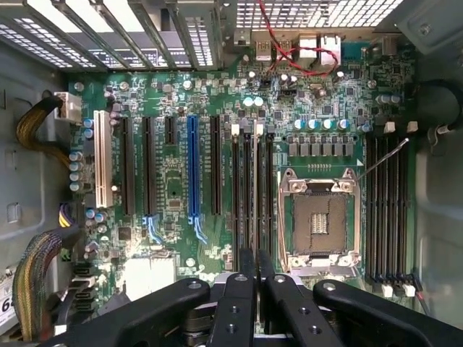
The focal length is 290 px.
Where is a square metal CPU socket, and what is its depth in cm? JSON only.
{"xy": [320, 212], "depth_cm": 26.3}
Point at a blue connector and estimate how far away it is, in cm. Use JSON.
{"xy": [192, 121], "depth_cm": 25.2}
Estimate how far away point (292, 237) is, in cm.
26.4
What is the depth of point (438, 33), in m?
0.187
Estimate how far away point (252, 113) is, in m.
0.259
